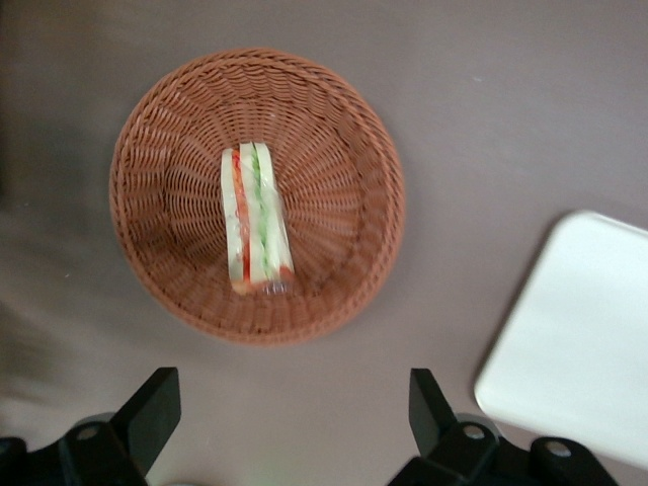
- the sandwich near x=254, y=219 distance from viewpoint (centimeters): 35.2
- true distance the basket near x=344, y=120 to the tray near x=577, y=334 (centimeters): 36.2
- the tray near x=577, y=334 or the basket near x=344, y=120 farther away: tray
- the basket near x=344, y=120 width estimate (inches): 11.4
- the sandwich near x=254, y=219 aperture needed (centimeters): 5.2
